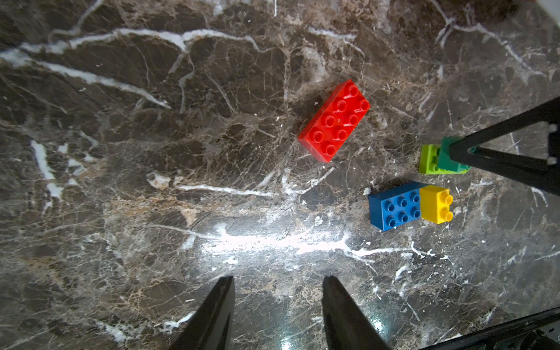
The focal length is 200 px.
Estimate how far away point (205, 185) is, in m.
0.169
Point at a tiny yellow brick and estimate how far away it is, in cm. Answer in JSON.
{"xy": [436, 203], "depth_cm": 19.3}
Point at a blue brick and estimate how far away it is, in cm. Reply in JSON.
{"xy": [394, 206], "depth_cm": 19.9}
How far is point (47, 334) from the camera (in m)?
0.154
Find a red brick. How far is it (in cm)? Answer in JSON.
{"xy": [333, 121], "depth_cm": 16.6}
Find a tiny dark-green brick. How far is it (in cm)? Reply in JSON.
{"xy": [444, 154], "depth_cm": 20.3}
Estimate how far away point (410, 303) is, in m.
0.259
